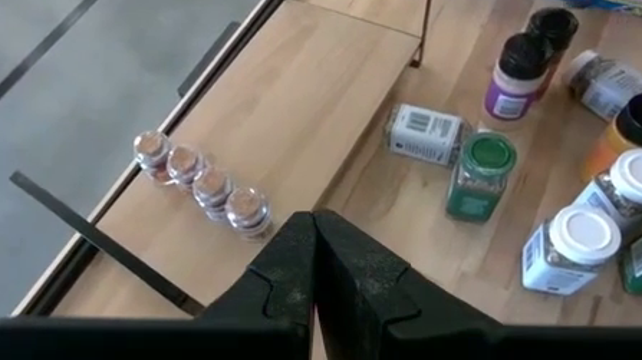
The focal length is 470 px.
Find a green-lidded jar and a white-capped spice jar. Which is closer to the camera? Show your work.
Green-lidded jar: pixel (486, 162), depth ≈ 40.0 cm
White-capped spice jar: pixel (151, 142), depth ≈ 48.4 cm
Compare the depths: 40.0 < 48.4
Closer: green-lidded jar
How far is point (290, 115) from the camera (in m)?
0.542
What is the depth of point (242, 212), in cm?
42.4
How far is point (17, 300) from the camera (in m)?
1.488
